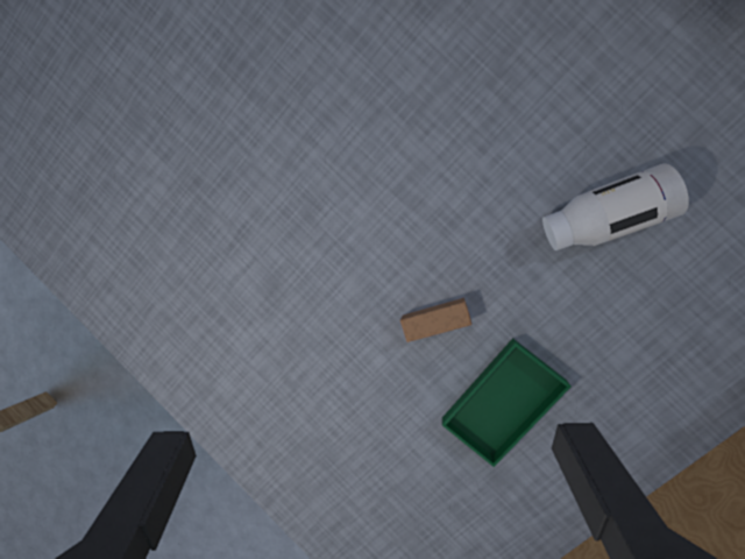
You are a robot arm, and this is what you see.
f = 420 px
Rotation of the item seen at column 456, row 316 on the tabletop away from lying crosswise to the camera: 18°
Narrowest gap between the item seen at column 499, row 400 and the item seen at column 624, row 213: 8.8cm
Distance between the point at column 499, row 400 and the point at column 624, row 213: 19.5cm
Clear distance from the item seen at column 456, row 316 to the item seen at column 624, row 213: 8.7cm
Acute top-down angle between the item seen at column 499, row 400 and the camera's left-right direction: 53°
